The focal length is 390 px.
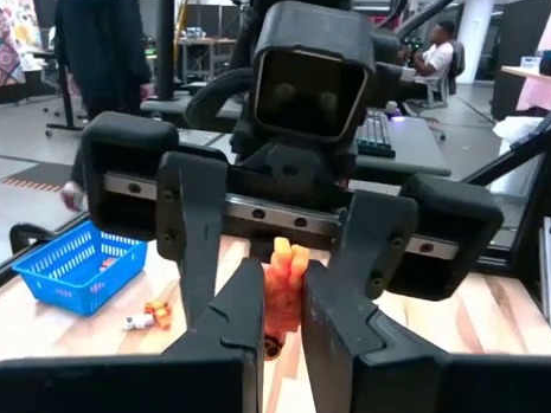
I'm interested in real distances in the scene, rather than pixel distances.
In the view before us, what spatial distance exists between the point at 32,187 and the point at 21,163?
0.65 meters

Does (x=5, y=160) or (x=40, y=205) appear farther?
(x=5, y=160)

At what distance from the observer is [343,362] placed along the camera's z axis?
7.1cm

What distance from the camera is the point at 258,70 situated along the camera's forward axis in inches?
6.24

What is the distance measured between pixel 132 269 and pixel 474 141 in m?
4.26

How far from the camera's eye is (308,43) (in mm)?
150

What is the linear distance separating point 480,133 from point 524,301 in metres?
4.40

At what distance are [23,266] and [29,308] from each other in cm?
5.5

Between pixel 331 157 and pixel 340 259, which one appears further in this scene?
pixel 331 157

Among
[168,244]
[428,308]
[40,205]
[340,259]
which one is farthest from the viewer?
[40,205]

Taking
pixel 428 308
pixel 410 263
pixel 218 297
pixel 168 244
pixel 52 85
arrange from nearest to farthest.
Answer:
1. pixel 218 297
2. pixel 168 244
3. pixel 410 263
4. pixel 428 308
5. pixel 52 85

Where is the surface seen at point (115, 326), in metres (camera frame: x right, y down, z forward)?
(-0.195, 0.146, 0.450)

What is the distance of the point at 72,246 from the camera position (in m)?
0.54

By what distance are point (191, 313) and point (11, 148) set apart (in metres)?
4.36

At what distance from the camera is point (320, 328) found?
8.2 centimetres

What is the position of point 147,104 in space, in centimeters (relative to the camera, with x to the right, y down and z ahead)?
(-34.7, -27.5, 101.6)

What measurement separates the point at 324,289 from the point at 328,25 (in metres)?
0.12

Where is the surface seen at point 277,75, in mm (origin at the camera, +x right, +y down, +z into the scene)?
(1, -54, 160)

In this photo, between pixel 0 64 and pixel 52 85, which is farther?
pixel 52 85

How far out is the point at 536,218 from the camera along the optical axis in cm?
57.0

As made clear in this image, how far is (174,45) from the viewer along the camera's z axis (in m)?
1.00

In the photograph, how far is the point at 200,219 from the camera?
0.488 ft

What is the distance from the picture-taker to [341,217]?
0.17 meters
